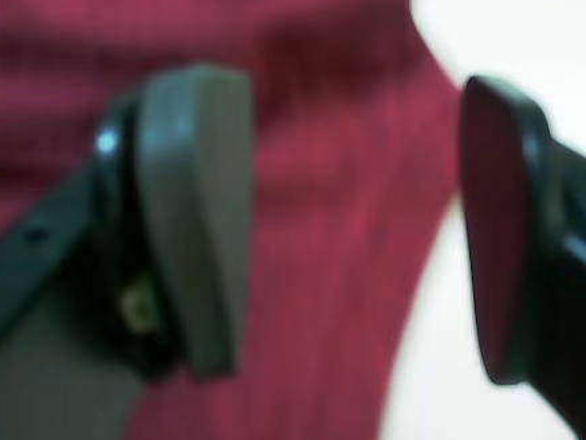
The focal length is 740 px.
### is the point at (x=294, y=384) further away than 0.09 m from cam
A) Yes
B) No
A)

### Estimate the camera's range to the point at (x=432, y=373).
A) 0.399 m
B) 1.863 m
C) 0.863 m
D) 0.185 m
D)

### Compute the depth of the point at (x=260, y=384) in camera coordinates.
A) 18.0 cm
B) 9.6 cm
A)

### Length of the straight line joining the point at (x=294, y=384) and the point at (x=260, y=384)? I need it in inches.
0.3 in

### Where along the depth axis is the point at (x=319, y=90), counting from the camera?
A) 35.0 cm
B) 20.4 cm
B)

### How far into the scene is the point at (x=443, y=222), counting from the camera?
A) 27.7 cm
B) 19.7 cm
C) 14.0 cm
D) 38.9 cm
B)

